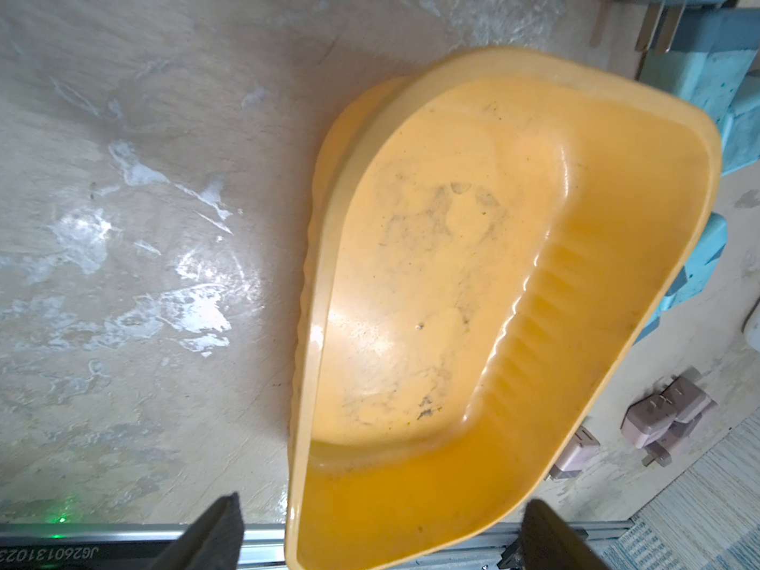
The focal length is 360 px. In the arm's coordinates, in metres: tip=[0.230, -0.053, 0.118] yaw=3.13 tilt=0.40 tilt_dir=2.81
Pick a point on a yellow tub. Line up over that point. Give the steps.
Yellow tub: pixel (514, 180)
Where the gripper would land: (308, 304)
Error right in the image ≈ 0.107 m
Error up in the image ≈ 0.047 m
Image right, in the arm's axes = (cos(yaw), sin(yaw)) = (cos(3.13), sin(3.13)) = (-1.000, 0.012)
Image up, in the arm's axes = (-sin(yaw), cos(yaw)) = (-0.012, -1.000)
Move = error right × image right + error up × image up = 0.107 × (-1.000, 0.012) + 0.047 × (-0.012, -1.000) = (-0.108, -0.046) m
Target = tip + move = (0.230, -0.053) + (-0.108, -0.046) = (0.122, -0.099) m
Distance to move = √((-0.108)² + (-0.046)²) = 0.117 m
Lined up before moving (within 0.02 m)? 0.117 ≥ 0.02, so no
